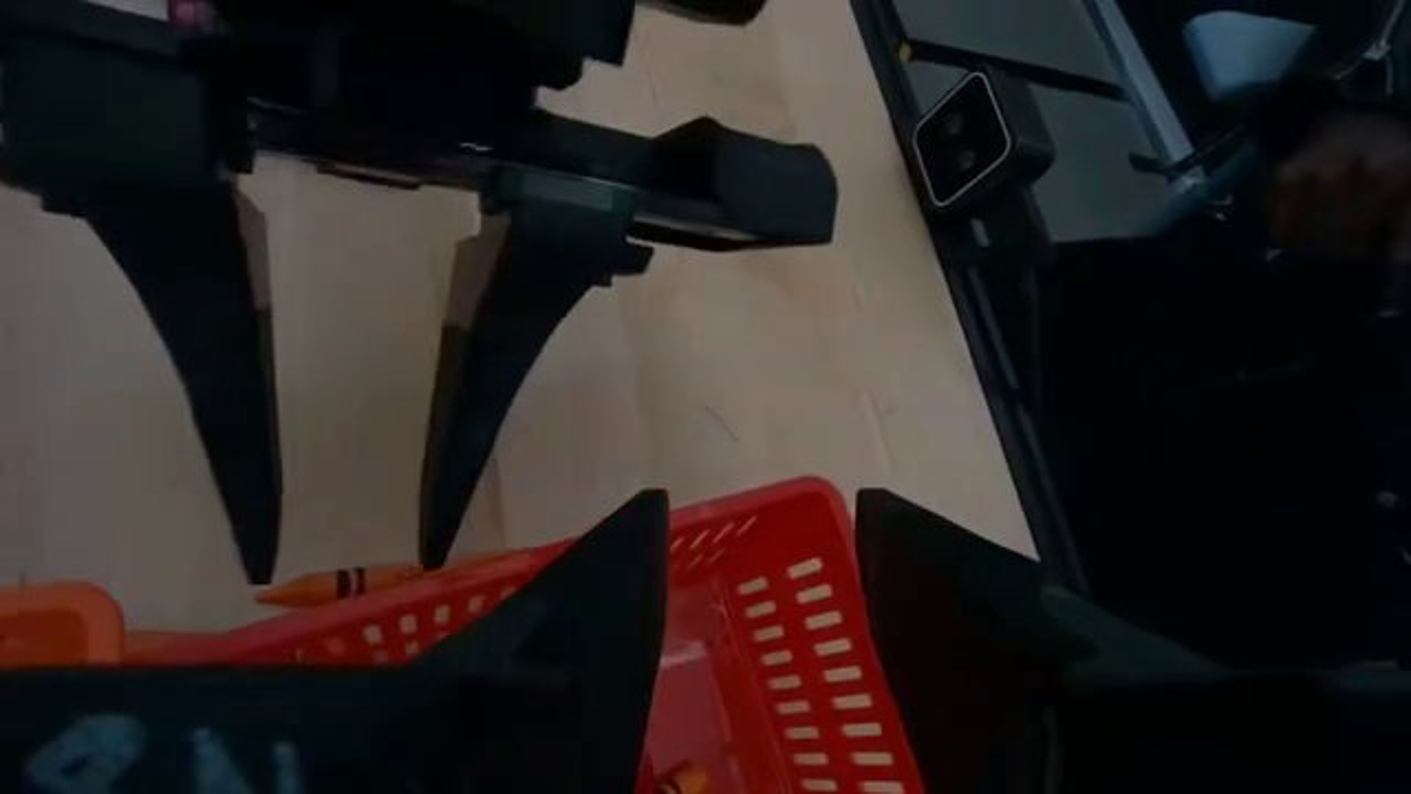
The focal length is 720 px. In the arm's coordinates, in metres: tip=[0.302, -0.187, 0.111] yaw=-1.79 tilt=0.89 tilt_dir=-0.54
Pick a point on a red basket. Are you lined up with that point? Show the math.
Red basket: pixel (772, 702)
Where the gripper would land if lowered vertically: (602, 644)
Error right in the picture ~ 0.052 m
Error up in the picture ~ -0.015 m
Picture right, in the arm's axes = (cos(yaw), sin(yaw)) = (cos(-1.79), sin(-1.79)) = (-0.217, -0.976)
Picture up, in the arm's axes = (-sin(yaw), cos(yaw)) = (0.976, -0.217)
Move = error right * picture right + error up * picture up = 0.052 * (-0.217, -0.976) + (-0.015) * (0.976, -0.217) = (-0.026, -0.047) m
Target = tip + move = (0.302, -0.187) + (-0.026, -0.047) = (0.276, -0.234) m
Distance to move = sqrt((-0.026)**2 + (-0.047)**2) = 0.054 m
Lined up (within 0.02 m)? 0.054 >= 0.02, so no
